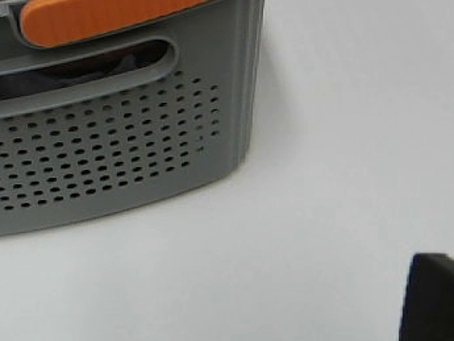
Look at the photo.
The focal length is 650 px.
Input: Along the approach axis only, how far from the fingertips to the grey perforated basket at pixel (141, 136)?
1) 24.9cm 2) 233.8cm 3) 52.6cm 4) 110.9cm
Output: 1
